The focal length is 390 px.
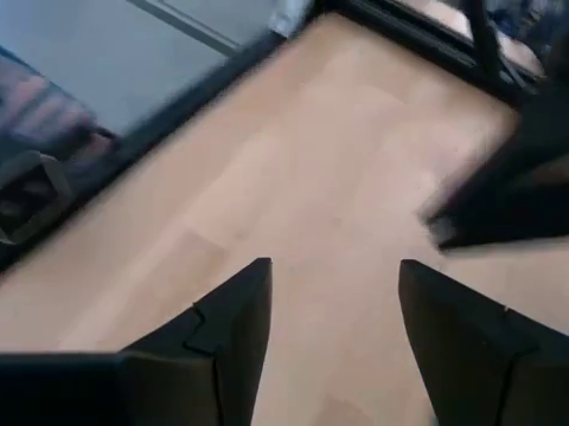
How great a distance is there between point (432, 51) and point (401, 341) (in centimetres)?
37.2

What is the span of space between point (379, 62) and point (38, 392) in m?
0.47

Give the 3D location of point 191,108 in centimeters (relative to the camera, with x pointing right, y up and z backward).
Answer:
(-7.9, 8.9, -33.0)

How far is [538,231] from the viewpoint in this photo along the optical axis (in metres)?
0.11

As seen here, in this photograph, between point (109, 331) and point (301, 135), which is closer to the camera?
point (109, 331)

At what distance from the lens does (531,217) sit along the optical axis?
112mm

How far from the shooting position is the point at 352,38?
462 millimetres

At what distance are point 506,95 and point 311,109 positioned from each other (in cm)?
26.3

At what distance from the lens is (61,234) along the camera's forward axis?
0.806 ft

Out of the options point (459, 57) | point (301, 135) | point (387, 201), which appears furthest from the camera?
point (459, 57)

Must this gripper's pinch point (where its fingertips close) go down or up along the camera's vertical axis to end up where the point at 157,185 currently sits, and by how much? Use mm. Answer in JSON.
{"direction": "up", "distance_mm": 38}

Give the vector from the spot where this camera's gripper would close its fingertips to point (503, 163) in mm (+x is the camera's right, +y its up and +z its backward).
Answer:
(49, 33, -2)

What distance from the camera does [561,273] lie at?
316 millimetres

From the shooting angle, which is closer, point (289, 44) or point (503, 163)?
point (503, 163)

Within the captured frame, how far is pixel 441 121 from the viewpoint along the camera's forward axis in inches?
15.89

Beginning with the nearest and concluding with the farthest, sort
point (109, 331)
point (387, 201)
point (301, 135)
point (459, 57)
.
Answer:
point (109, 331) → point (387, 201) → point (301, 135) → point (459, 57)

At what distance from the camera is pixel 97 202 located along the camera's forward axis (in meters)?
0.26

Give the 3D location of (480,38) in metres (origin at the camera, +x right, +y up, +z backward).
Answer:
(0.227, 0.202, -0.429)

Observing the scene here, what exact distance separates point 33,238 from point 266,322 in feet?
0.66

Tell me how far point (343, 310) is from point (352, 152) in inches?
6.01

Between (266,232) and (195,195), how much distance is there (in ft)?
0.19

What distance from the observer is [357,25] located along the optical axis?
19.02 inches

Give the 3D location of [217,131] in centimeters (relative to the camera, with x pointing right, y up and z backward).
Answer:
(-5.6, 6.8, -32.5)

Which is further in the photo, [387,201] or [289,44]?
[289,44]

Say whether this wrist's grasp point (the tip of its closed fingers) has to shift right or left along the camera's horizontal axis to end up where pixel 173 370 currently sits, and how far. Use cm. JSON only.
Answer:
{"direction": "left", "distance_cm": 2.9}

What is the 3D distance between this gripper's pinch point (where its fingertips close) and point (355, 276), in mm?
169

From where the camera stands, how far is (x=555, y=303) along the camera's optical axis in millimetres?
296
